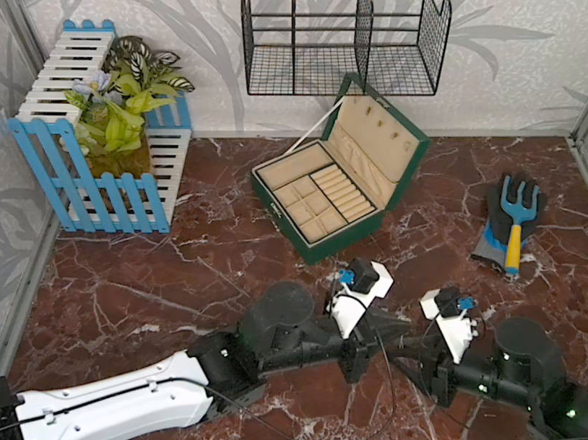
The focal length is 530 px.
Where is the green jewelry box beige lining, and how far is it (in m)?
(323, 194), 1.052 m
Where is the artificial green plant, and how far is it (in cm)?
(110, 106), 89.9 cm
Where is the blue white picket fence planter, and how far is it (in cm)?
(45, 128), 86.4 cm
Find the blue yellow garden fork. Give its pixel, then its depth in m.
(519, 210), 1.074 m
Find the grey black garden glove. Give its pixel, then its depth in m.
(490, 251), 1.030 m
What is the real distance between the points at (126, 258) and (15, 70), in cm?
42.9
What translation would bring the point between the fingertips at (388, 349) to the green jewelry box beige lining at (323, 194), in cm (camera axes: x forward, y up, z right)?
28.3, 21.7, -8.4
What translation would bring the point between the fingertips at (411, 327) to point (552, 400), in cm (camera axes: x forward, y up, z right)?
-5.2, -7.3, 15.8
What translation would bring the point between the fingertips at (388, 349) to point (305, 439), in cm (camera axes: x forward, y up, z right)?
5.0, -15.5, -12.0
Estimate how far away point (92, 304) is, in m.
0.96
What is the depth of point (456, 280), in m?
0.99
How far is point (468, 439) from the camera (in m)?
0.82
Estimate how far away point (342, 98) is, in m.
1.09
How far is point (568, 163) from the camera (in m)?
1.19
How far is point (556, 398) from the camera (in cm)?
64.2
